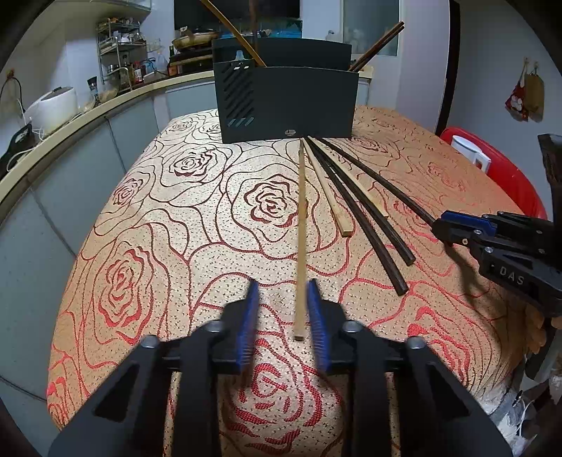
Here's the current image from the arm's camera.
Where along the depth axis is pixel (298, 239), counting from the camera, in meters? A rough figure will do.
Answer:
Approximately 0.16 meters
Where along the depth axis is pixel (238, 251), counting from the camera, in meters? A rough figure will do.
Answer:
Approximately 0.15 meters
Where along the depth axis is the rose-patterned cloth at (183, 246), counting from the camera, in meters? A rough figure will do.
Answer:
Approximately 0.16 meters
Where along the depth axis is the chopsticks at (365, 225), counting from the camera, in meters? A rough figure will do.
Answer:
Approximately 0.17 meters
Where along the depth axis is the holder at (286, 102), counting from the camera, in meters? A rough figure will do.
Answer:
Approximately 0.27 meters
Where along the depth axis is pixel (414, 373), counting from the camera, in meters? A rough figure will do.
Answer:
Approximately 0.05 meters
